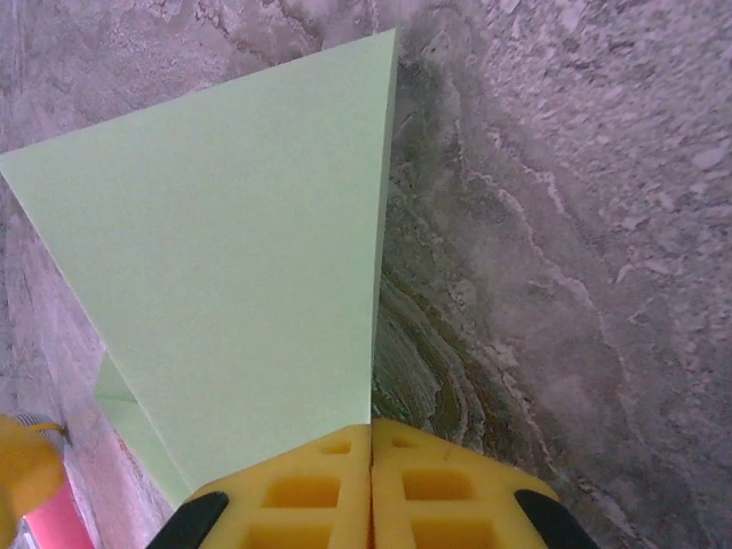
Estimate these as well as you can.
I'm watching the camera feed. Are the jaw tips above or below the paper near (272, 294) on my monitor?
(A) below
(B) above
(A) below

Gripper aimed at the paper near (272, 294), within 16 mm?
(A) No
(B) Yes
(A) No

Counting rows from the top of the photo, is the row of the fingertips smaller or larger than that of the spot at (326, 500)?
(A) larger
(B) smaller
(B) smaller

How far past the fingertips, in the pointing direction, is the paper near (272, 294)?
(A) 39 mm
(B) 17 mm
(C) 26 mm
(A) 39 mm

